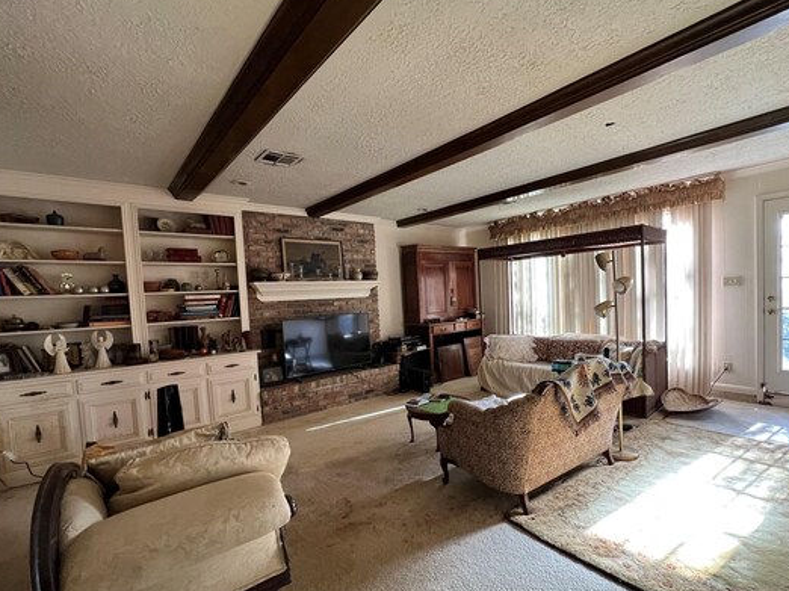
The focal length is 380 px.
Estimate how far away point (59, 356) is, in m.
3.391
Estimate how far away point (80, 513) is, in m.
1.302
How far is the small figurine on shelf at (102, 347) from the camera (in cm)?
361.3
